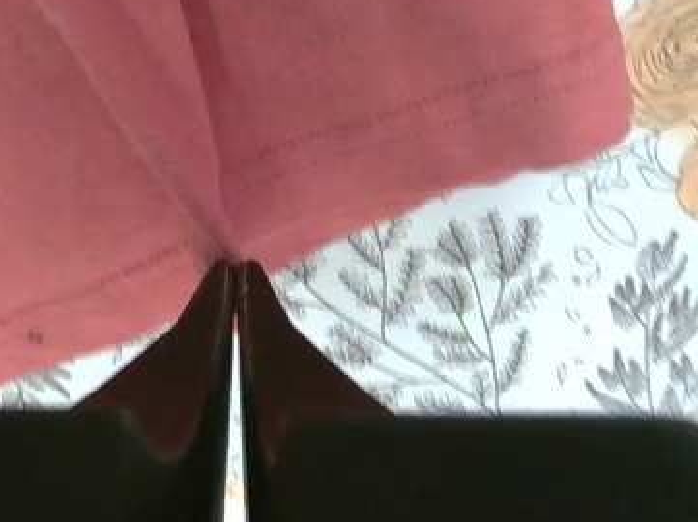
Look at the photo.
With respect to the gripper, is the red cloth at (31, 4) located on the left or on the right? Answer: left
How far does the arm still need to advance before the fingertips are even with the red cloth at (31, 4)? Write numbers in words. Answer: four centimetres
